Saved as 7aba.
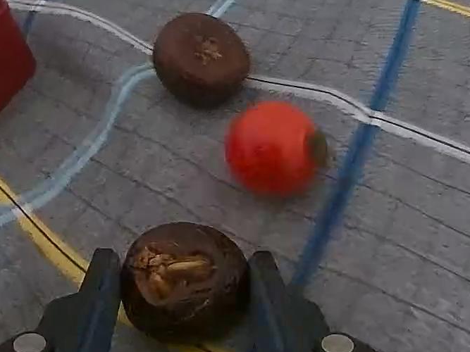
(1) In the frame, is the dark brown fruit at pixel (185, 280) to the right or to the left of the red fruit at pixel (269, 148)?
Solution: Left
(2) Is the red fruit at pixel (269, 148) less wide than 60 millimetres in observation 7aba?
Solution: Yep
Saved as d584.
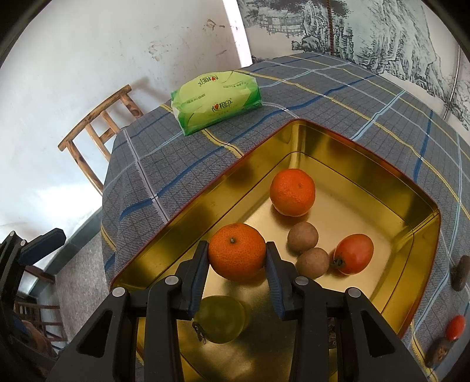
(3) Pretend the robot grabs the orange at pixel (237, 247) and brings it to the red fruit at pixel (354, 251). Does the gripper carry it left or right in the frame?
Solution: Right
